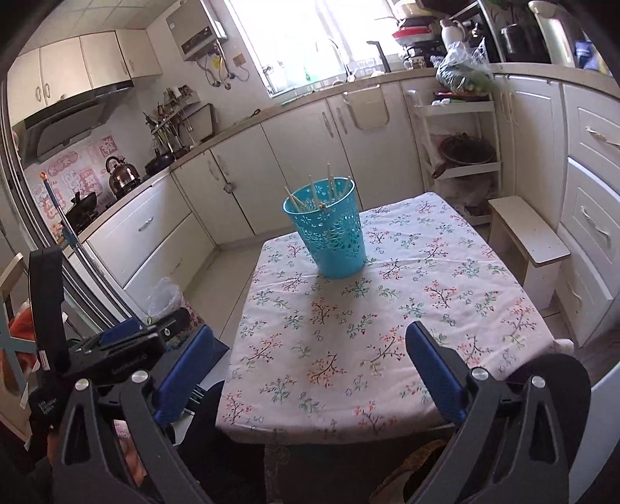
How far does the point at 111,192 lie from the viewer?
125.8 cm

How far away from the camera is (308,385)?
298mm

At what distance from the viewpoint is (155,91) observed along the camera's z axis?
1.36 m

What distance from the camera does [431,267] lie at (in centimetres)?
38.4

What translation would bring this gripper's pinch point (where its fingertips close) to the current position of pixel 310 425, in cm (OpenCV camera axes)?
(-0.1, 17.1, 11.7)

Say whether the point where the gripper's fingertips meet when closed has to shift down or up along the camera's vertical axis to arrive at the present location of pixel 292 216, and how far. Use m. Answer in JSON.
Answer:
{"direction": "up", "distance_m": 0.107}

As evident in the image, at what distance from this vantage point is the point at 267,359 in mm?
357

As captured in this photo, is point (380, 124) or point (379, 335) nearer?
point (379, 335)

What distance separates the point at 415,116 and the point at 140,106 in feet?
7.09

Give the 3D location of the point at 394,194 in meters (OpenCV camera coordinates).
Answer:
(0.459, -0.359, 1.221)

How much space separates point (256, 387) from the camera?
0.32m

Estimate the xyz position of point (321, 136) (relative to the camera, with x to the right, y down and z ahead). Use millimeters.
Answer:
(56, -620, 1090)

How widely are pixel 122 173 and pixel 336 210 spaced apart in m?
1.62

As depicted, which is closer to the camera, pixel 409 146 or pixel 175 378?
pixel 175 378

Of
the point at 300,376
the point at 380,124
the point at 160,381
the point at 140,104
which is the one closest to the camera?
the point at 160,381

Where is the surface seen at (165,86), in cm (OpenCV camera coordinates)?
(-123.2, -147.2, 133.7)

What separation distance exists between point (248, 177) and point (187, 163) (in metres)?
0.45

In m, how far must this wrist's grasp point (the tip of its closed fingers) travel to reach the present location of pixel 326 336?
0.24

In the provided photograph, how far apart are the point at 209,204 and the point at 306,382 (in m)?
1.46

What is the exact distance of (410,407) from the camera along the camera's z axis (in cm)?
22.0

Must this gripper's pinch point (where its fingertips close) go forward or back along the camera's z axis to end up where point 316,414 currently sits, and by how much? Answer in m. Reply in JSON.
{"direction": "forward", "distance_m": 0.128}

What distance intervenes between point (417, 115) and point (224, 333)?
1.30 m

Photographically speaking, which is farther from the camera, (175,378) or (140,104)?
(140,104)

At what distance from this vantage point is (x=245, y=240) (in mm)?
1634

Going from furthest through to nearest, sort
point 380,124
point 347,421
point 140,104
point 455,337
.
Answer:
point 140,104
point 380,124
point 455,337
point 347,421

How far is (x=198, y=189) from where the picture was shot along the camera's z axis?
55.28 inches

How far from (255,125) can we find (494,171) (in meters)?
1.19
